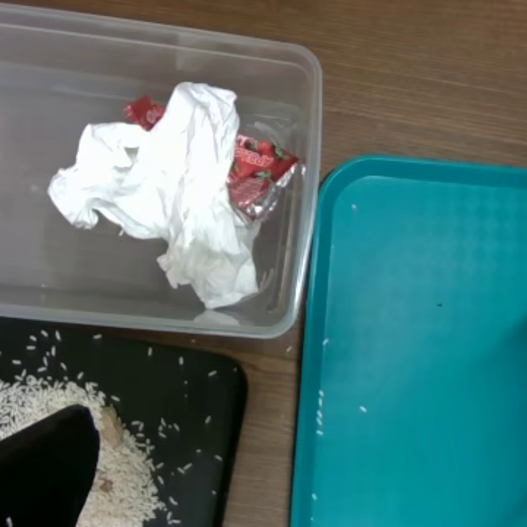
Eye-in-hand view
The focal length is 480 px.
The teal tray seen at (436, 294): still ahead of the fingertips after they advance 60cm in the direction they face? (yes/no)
no
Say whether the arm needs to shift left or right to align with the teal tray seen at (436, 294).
For the teal tray seen at (436, 294), it's right.
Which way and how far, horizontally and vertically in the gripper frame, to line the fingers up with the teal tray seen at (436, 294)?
Move 9.3cm right and 12.6cm down.
